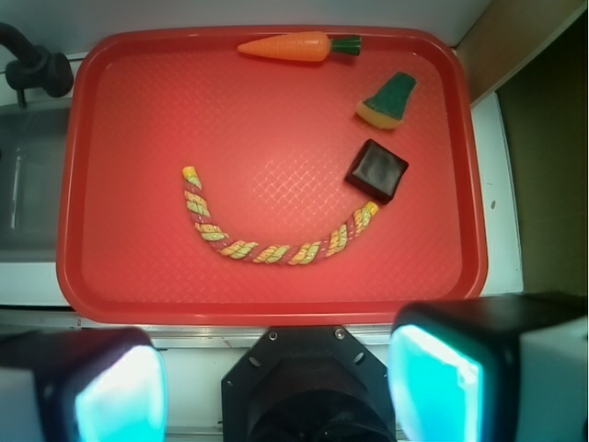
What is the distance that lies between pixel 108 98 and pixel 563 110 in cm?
44.5

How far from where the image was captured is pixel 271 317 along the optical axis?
0.908 ft

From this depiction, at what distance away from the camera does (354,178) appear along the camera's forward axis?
0.294 m

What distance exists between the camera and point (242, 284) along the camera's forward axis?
0.292 meters

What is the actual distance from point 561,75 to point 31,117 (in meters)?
0.532

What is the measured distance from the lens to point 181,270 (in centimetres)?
29.2

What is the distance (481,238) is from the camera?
290 millimetres

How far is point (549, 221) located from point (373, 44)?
0.255 meters

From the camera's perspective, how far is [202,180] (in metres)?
0.302

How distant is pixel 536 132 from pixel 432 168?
10.7 cm

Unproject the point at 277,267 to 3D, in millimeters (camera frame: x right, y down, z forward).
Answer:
(-2, 41, 295)

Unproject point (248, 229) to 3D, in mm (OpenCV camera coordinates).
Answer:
(-30, 4, 298)

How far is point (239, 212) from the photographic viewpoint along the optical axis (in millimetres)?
300

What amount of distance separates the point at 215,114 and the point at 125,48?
0.129m

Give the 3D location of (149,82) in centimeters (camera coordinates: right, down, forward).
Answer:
(-13.8, -15.2, 31.3)

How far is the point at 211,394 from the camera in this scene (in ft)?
0.920

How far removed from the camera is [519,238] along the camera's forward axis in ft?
1.013

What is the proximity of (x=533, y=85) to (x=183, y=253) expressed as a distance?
0.387 meters
